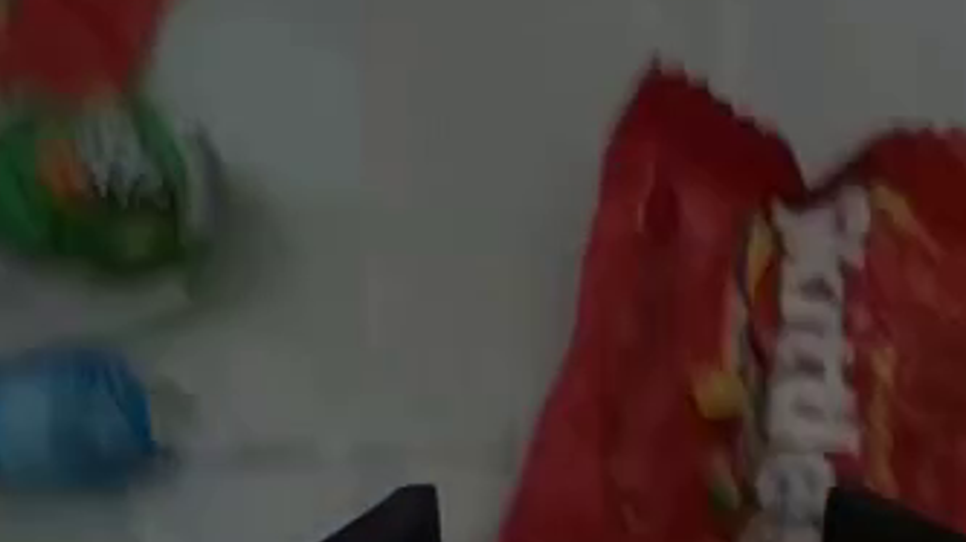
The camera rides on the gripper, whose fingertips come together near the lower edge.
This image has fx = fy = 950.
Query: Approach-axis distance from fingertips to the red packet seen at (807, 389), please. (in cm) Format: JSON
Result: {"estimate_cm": 2.6}
